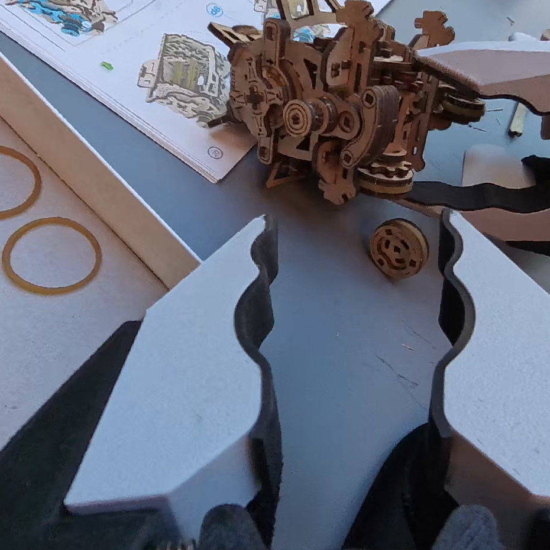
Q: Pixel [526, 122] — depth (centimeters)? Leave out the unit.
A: 31.3
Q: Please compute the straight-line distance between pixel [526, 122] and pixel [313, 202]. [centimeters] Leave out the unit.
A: 20.1
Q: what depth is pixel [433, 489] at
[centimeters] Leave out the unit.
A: 16.2
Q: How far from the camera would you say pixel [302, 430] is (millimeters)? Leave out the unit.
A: 176
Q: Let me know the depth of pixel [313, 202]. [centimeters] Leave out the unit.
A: 22.2
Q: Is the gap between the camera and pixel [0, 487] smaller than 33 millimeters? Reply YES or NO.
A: NO.
